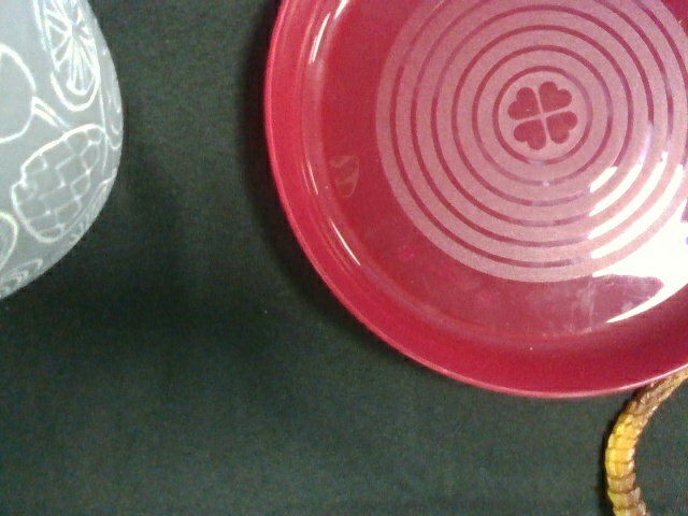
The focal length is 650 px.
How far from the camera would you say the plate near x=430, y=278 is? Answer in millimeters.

226

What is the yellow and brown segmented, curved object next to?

It is next to the lower edge of the round red dish.

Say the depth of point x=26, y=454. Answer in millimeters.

229

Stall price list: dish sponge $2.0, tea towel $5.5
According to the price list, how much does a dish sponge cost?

$2.0

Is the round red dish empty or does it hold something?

It is empty

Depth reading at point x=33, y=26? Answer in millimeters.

130

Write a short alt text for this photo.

A shiny red dish with a ringed clover design sits on dark cloth near a grey patterned item and a curved yellow-brown object.

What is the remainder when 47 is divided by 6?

The remainder is 5, because 6 times 7 is 42 and 47 minus 42 is 5.

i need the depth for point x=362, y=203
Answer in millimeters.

225

